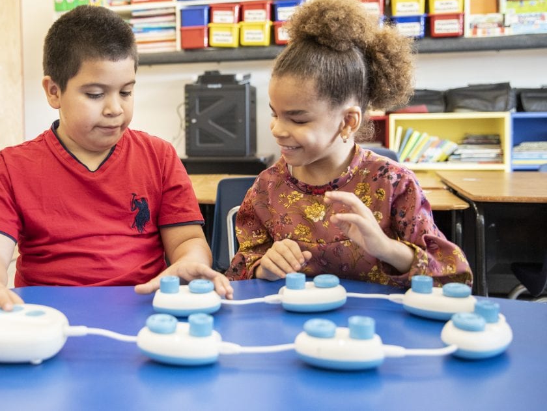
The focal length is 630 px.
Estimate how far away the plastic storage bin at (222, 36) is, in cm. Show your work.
Opposite edges: (208, 35), (239, 35)
Physical size ≈ 21.6 cm
Size in the image = 239 - 208 = 31 px
Depth = focal length × physical size / size in the image = 630 × 21.6 / 31 = 439.0 cm
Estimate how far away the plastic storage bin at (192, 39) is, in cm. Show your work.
Opposite edges: (180, 37), (208, 37)
Physical size ≈ 19.8 cm
Size in the image = 208 - 180 = 28 px
Depth = focal length × physical size / size in the image = 630 × 19.8 / 28 = 445.5 cm
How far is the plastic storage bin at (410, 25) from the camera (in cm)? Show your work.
Opposite edges: (390, 22), (426, 22)
Physical size ≈ 23.5 cm
Size in the image = 426 - 390 = 36 px
Depth = focal length × physical size / size in the image = 630 × 23.5 / 36 = 411.2 cm
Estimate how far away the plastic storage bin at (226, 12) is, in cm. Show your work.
Opposite edges: (210, 13), (239, 13)
Physical size ≈ 20.9 cm
Size in the image = 239 - 210 = 29 px
Depth = focal length × physical size / size in the image = 630 × 20.9 / 29 = 454.0 cm
